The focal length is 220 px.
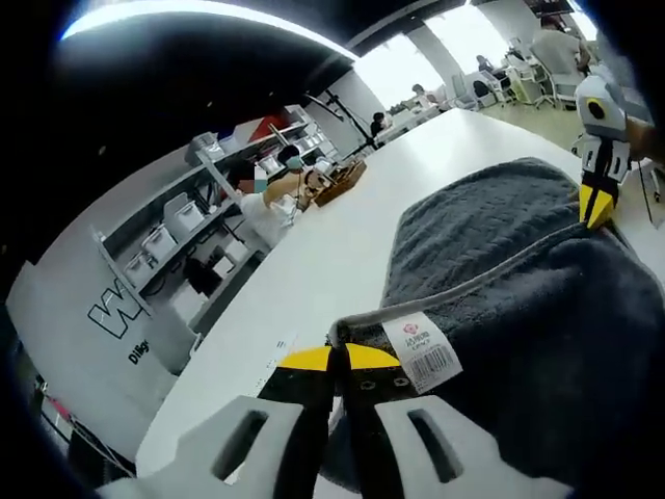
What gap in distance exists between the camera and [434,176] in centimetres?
50.3

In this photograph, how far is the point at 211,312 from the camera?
81.66 inches

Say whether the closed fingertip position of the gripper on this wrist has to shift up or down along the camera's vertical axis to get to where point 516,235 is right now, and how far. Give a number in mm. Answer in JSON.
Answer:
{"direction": "up", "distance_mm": 67}

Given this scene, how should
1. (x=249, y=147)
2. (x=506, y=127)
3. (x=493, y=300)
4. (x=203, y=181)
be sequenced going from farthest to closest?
(x=249, y=147) > (x=203, y=181) > (x=506, y=127) > (x=493, y=300)

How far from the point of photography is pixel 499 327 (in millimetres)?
129

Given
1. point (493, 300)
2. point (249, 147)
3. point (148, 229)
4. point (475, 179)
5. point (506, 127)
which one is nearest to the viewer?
point (493, 300)

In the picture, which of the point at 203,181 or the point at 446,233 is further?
the point at 203,181

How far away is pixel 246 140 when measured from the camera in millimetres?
3519

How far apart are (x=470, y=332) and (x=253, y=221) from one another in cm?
145.4

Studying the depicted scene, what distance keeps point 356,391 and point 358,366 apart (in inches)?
0.63

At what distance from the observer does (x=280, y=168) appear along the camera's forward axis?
2939mm

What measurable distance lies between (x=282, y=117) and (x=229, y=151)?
2.337 m

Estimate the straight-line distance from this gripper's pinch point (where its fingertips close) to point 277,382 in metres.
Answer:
0.056

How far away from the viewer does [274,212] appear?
140.9 centimetres

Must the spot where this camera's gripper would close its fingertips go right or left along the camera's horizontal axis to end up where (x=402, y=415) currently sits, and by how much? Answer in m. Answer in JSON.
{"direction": "right", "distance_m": 0.022}

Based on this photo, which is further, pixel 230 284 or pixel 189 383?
pixel 230 284

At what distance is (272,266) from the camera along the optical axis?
0.839 metres

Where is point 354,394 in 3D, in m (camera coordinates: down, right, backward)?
(0.051, 0.006, -0.065)

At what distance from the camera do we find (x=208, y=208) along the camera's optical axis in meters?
2.488

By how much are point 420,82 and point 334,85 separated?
2251 mm

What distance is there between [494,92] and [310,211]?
5.088 m

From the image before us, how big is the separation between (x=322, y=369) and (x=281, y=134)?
12.375ft

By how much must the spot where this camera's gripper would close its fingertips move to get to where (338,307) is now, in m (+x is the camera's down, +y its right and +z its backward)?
(0.043, 0.005, -0.224)

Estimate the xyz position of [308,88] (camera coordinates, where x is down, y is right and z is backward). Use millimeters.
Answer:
(-3795, -680, -4188)

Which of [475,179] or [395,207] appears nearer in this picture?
[475,179]

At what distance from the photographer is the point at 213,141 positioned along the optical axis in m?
2.224

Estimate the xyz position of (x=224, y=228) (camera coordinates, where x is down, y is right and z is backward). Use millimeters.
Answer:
(-274, -1455, -2601)
